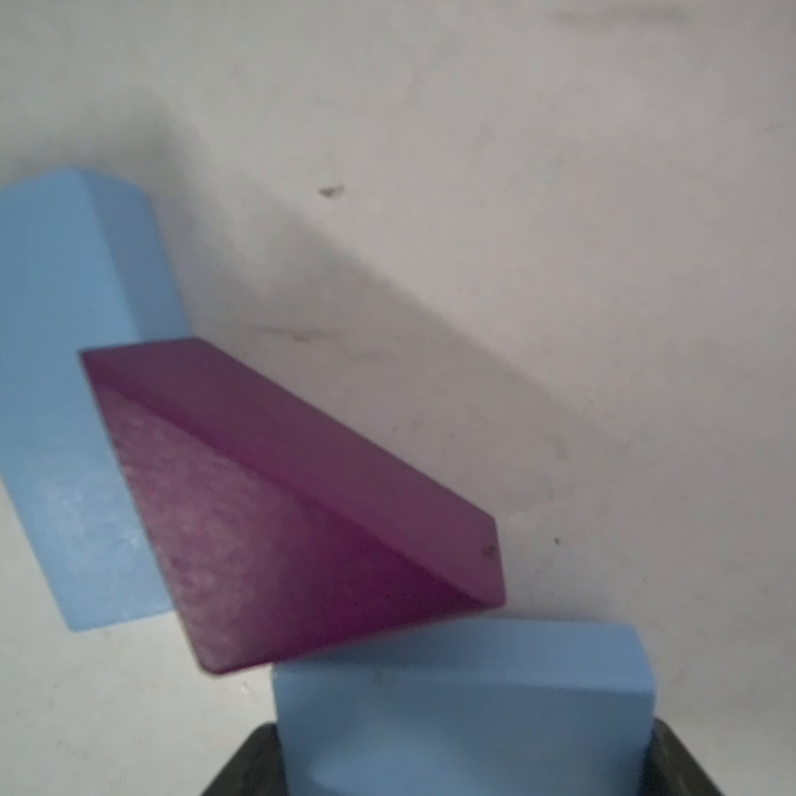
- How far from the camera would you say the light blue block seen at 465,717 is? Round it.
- The camera is 0.08 m from the light blue block seen at 465,717.
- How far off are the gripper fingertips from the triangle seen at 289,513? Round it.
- That's about 0.06 m.
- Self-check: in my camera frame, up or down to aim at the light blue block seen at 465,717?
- That's a move up.
